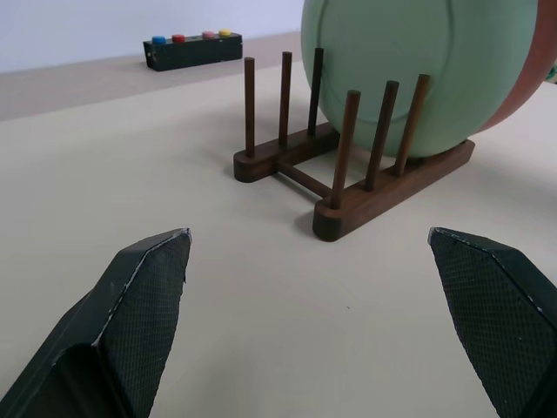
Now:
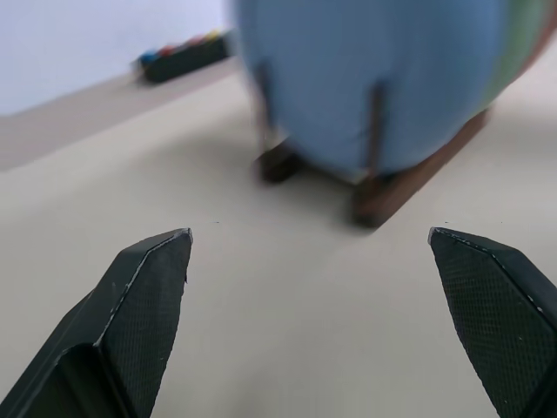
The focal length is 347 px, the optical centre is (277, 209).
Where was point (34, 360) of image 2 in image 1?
on the gripper
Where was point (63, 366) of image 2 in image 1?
on the gripper
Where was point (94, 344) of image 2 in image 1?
on the gripper
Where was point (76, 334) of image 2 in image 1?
on the gripper
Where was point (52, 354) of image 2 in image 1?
on the gripper
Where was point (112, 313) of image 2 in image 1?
on the gripper
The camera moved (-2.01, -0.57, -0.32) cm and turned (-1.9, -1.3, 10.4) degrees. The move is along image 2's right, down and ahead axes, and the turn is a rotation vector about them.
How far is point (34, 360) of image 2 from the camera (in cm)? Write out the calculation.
In image 1: it moves with the camera, so can't triangulate
Depth by eye ≈ 5.5 cm
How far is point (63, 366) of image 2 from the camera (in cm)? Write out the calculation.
In image 1: it moves with the camera, so can't triangulate
Depth by eye ≈ 5.3 cm
